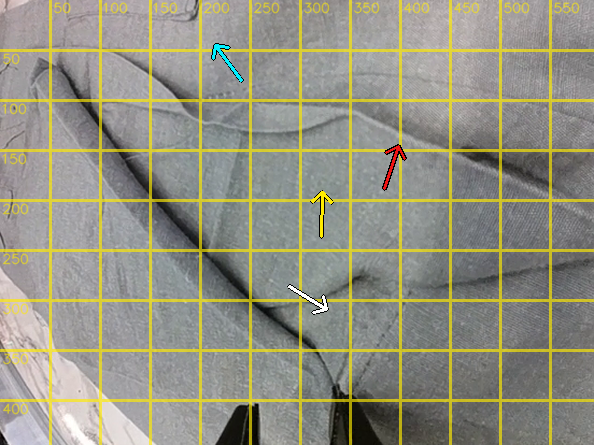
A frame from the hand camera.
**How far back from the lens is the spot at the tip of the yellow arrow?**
99mm.

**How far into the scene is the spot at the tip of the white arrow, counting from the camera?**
106mm.

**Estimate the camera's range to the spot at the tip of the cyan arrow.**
111mm.

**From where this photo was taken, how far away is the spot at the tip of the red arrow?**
85mm.

